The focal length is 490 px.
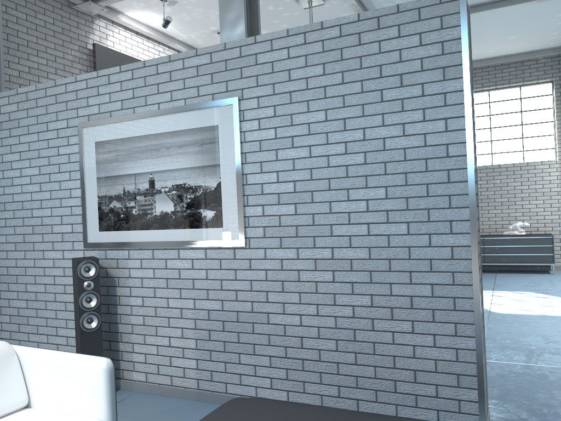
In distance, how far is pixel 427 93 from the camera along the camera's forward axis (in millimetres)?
2770

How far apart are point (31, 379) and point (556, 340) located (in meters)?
4.39

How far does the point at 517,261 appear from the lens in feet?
28.5

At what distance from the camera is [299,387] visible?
3144mm

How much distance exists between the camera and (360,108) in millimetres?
2939

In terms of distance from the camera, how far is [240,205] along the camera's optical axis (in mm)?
3284

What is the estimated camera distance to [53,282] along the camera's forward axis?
4.09 m

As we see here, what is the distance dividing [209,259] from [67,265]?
4.57ft

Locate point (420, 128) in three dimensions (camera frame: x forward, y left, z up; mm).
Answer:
(2790, -804, 470)

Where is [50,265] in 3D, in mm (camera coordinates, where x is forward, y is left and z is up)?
(4108, 1948, -466)

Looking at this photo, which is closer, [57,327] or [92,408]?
[92,408]

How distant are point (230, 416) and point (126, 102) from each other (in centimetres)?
246

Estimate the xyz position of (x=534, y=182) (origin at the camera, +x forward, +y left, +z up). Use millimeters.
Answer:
(9013, -4721, 513)

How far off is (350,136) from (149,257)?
1.76 m

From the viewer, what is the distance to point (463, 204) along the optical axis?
106 inches

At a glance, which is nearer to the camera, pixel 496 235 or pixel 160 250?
pixel 160 250

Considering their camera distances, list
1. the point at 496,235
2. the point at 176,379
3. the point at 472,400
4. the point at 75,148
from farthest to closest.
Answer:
1. the point at 496,235
2. the point at 75,148
3. the point at 176,379
4. the point at 472,400

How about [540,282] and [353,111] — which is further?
[540,282]

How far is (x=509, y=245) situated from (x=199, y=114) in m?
7.21

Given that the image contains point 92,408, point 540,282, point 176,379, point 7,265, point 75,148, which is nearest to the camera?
point 92,408

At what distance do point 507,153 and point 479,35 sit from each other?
2603 mm

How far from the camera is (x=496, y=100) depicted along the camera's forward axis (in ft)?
31.0

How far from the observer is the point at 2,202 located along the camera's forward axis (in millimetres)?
4353
